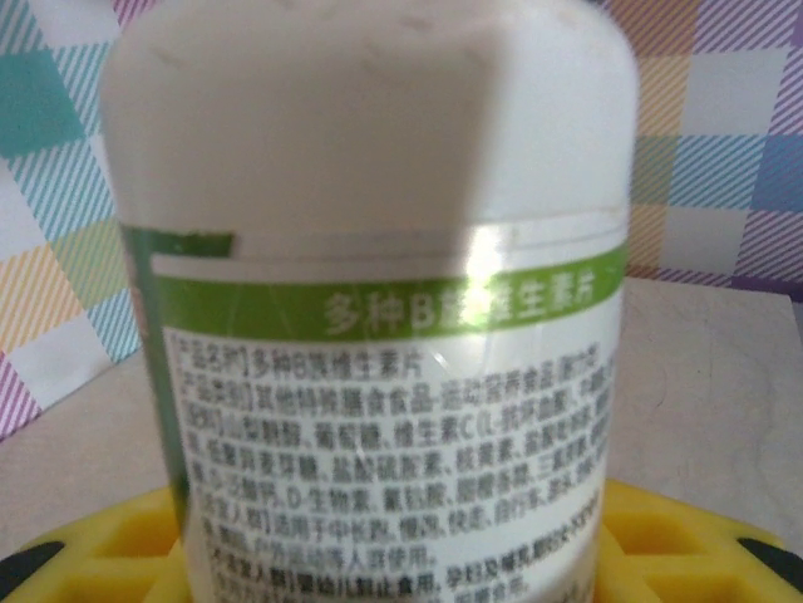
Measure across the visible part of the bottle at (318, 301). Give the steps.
Physical size ~ 5.2 cm
Endpoints: (136, 301), (621, 301)
Size in pixels = 621 - 136 = 485 px
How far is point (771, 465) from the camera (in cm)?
37.0
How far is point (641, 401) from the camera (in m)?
0.45
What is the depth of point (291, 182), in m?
0.04
